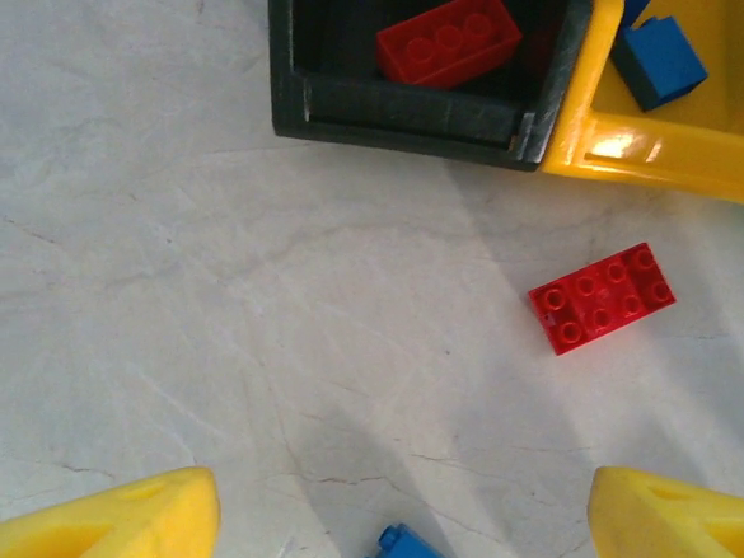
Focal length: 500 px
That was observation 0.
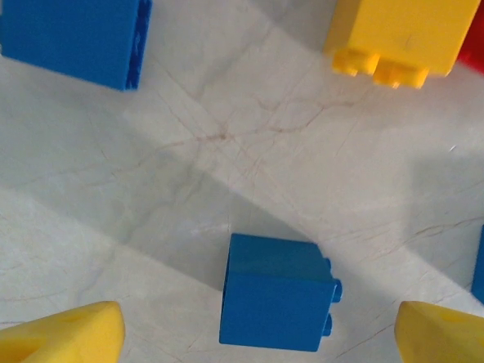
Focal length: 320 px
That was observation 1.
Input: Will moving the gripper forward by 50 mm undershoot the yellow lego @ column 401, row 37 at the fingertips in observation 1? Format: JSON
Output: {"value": false}
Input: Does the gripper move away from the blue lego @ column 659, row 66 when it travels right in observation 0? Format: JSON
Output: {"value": false}
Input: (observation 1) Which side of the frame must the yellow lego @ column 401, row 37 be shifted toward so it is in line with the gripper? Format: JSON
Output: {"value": "left"}
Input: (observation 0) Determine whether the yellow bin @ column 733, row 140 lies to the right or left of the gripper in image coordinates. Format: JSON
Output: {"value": "right"}
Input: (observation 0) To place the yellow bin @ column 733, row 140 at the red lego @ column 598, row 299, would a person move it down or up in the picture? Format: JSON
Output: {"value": "down"}
